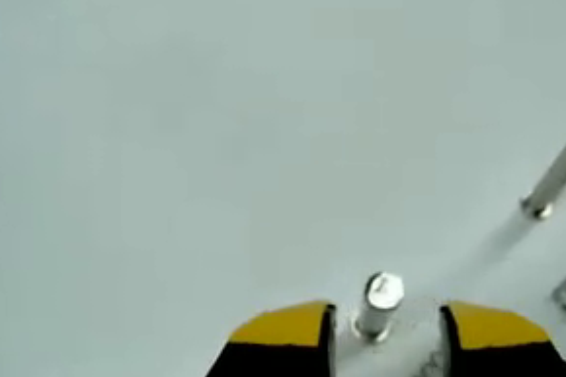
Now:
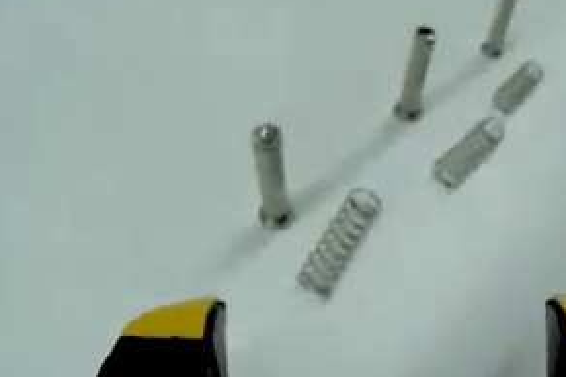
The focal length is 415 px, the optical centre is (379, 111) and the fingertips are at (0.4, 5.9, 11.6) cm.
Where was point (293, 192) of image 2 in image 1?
[393, 300]
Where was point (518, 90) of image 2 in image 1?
out of view
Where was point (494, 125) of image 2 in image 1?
out of view
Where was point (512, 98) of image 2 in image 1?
out of view
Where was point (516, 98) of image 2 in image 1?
out of view
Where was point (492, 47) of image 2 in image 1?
out of view
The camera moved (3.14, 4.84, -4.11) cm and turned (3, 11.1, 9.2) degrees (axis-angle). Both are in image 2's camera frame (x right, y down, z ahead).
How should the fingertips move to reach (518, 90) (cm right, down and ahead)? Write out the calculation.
Match in image 1: out of view, so can't triangulate
Depth ~ 26.9 cm
Right of the camera ~ 9.4 cm
Down from the camera ~ -1.4 cm
Offset = (right, down, depth) - fingertips = (9.4, -1.4, 26.9) - (0.4, 5.9, 11.6) = (9.0, -7.3, 15.3) cm
Between the fingers? no
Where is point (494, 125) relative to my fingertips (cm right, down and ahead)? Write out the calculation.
Match in image 1: out of view, so can't triangulate
Depth ~ 23.5 cm
Right of the camera ~ 6.7 cm
Down from the camera ~ 0.9 cm
Offset = (right, down, depth) - fingertips = (6.7, 0.9, 23.5) - (0.4, 5.9, 11.6) = (6.3, -5.0, 11.9) cm
Between the fingers? no
